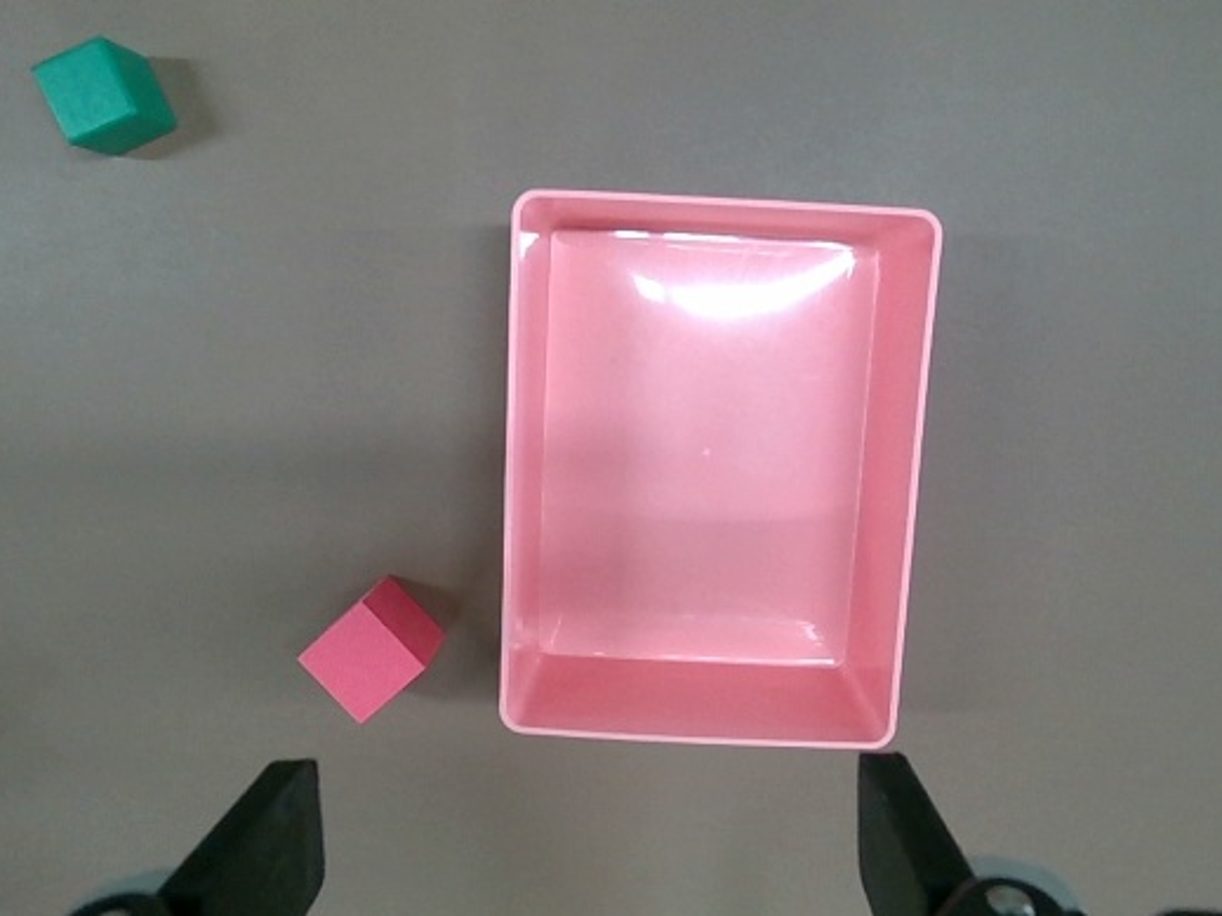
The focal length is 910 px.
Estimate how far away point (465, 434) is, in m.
0.624
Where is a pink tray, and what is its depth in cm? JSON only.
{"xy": [721, 354], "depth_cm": 61.2}
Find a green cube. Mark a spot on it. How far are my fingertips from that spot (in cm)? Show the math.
Where the fingertips would meet: pixel (590, 771), depth ≈ 16.4 cm
Green cube: pixel (104, 93), depth ≈ 54.4 cm
Ahead = object depth - fingertip depth = 54.4 - 16.4 = 38.0 cm
Right of the fingertips ≈ -31.8 cm
Down from the fingertips ≈ -26.8 cm
Distance = sqrt(ahead^2 + right^2 + down^2) = sqrt(38.0^2 + (-31.8)^2 + (-26.8)^2) = 56.3 cm
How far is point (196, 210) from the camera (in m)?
0.603
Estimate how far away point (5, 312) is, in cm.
61.3
